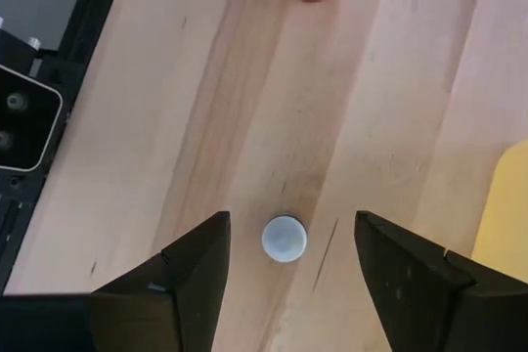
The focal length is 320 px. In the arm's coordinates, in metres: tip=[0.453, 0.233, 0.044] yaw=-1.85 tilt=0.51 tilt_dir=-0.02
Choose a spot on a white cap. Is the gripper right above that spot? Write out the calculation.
White cap: pixel (285, 238)
Where the gripper would land: (301, 228)
Gap right in the picture ≈ -0.006 m
Gap up in the picture ≈ -0.003 m
Picture right, in the arm's axes = (cos(yaw), sin(yaw)) = (cos(-1.85), sin(-1.85)) = (-0.276, -0.961)
Picture up, in the arm's axes = (-sin(yaw), cos(yaw)) = (0.961, -0.276)
Move = gap right · picture right + gap up · picture up = -0.006 · (-0.276, -0.961) + (-0.003) · (0.961, -0.276) = (-0.001, 0.007) m
New position = tip + move = (0.453, 0.233) + (-0.001, 0.007) = (0.452, 0.240) m
Distance to move = √((-0.001)² + 0.007²) = 0.007 m
Lined up (within 0.02 m)? 0.007 < 0.02, so yes
